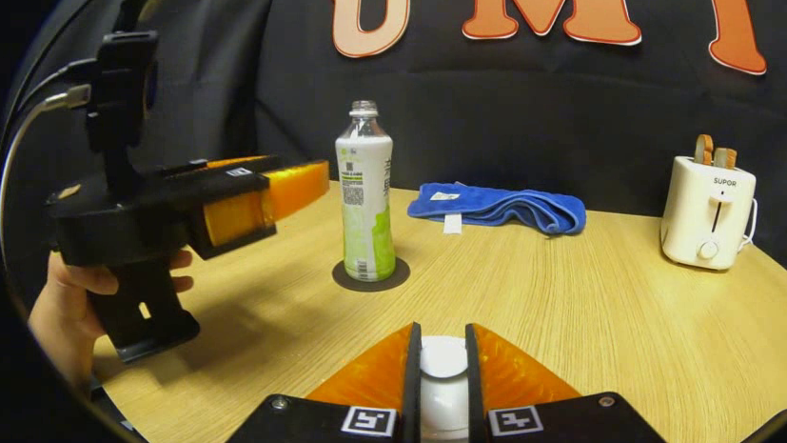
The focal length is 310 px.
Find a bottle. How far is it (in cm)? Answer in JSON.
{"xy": [366, 192], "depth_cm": 30.9}
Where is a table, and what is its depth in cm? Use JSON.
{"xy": [637, 321], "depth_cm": 23.0}
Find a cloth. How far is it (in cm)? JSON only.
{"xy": [499, 207], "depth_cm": 53.1}
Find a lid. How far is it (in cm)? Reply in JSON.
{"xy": [444, 364], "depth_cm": 11.1}
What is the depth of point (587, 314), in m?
0.258
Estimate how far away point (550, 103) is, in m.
0.534
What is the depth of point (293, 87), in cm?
80.3
